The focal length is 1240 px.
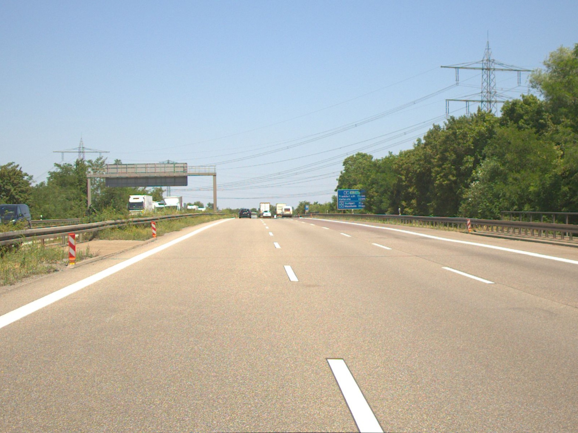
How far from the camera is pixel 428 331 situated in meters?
14.6

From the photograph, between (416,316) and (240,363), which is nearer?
(240,363)

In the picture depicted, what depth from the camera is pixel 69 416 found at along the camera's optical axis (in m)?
8.72

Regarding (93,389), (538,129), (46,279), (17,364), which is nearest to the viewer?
(93,389)

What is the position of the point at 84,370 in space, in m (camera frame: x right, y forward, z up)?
(-1.82, 11.05, -1.37)

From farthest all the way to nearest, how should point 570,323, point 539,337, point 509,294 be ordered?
1. point 509,294
2. point 570,323
3. point 539,337

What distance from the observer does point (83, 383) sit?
10348 millimetres

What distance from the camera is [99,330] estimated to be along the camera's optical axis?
47.6 ft

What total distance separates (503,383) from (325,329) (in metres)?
4.42

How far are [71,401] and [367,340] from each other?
16.2 feet

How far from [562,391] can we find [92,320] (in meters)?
7.28

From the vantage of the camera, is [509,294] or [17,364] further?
[509,294]

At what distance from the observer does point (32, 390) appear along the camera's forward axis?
32.6ft

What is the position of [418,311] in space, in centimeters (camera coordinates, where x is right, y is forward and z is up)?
(180, 1716, -131)

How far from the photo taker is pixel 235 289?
2078 centimetres

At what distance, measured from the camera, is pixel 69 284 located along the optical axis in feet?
72.4

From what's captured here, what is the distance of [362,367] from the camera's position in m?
11.4

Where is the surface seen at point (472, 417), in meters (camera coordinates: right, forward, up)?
(1.30, 8.78, -1.42)

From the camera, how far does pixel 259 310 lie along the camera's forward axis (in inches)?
674

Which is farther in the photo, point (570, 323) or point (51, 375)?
point (570, 323)

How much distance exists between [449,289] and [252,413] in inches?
507

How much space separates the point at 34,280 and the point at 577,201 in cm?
4900

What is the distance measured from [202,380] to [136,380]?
58 centimetres
